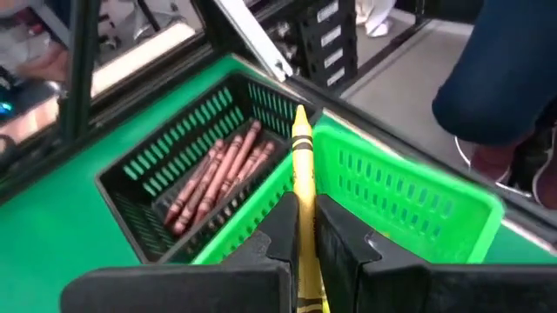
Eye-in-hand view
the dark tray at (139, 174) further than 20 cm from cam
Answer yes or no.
Yes
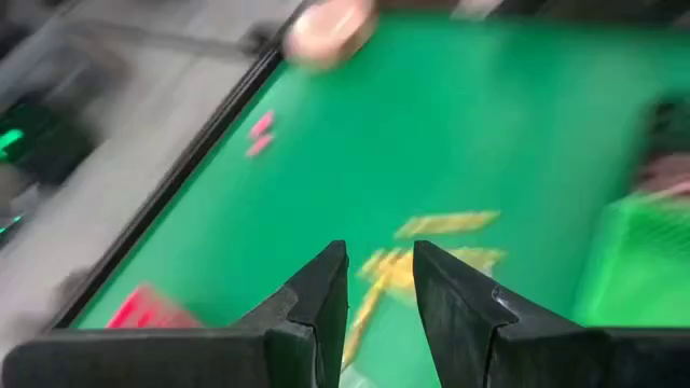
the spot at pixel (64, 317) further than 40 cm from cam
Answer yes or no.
Yes
